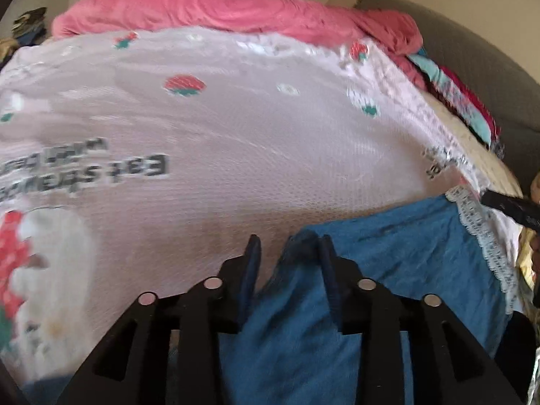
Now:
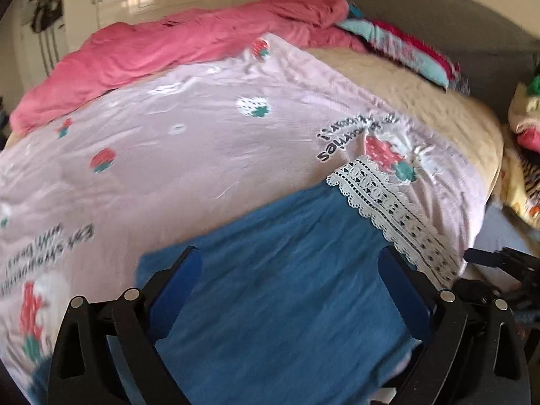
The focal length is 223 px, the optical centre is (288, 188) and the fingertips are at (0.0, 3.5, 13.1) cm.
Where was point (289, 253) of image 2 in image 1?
[441, 255]
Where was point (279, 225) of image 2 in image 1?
[426, 226]
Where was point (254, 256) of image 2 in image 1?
[415, 253]
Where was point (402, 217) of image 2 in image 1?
[491, 242]
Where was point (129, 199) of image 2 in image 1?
[233, 140]
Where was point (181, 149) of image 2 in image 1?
[296, 112]
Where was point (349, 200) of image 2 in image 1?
[460, 218]
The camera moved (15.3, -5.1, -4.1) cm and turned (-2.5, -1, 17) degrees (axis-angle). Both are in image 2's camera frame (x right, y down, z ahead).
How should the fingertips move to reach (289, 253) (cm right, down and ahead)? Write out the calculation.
Match in image 1: (441, 255)
Lens distortion: too large to triangulate
Estimated depth: about 20.5 cm
Right of the camera = (x - centre x) * depth / focal length = (289 - 288) * 20.5 / 223 = 0.1 cm
Down from the camera = (y - centre y) * depth / focal length = (253 - 188) * 20.5 / 223 = 6.0 cm
From the fingertips = (right, down, depth) - fingertips = (0.1, 6.0, 20.5) - (0.0, 3.5, 13.1) = (0.1, 2.5, 7.4) cm
Between the fingers? no
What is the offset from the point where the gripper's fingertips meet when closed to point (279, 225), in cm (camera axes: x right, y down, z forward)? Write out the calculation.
Match in image 1: (426, 226)
Lens distortion: too large to triangulate
Estimated depth: about 22.8 cm
Right of the camera = (x - centre x) * depth / focal length = (279 - 288) * 22.8 / 223 = -0.9 cm
Down from the camera = (y - centre y) * depth / focal length = (225 - 188) * 22.8 / 223 = 3.8 cm
From the fingertips = (right, down, depth) - fingertips = (-0.9, 3.8, 22.8) - (0.0, 3.5, 13.1) = (-0.9, 0.3, 9.7) cm
Between the fingers? no
